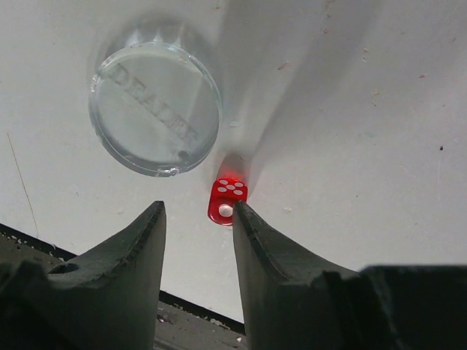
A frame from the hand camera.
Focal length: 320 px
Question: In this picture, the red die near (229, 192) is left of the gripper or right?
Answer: Easy: right.

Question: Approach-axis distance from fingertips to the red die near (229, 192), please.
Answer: 0.4 inches or so.

